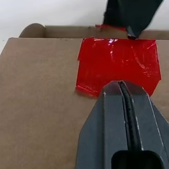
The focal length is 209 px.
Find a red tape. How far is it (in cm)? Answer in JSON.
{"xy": [118, 66], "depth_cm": 11.6}
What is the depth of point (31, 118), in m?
0.100
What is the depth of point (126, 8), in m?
0.110
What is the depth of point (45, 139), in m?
0.092
